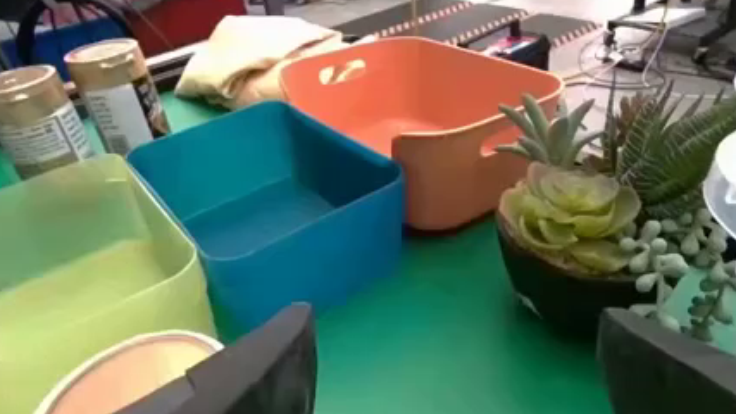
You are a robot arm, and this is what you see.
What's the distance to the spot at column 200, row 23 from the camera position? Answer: 283.9 centimetres
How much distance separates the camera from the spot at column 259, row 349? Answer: 8.4 centimetres
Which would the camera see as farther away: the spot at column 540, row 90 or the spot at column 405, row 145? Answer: the spot at column 540, row 90
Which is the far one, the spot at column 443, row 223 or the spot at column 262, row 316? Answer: the spot at column 443, row 223
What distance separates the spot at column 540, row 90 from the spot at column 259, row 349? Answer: 36.0 centimetres
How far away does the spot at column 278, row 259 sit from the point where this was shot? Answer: 30.0 centimetres
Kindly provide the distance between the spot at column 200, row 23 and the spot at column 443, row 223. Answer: 276.0 centimetres
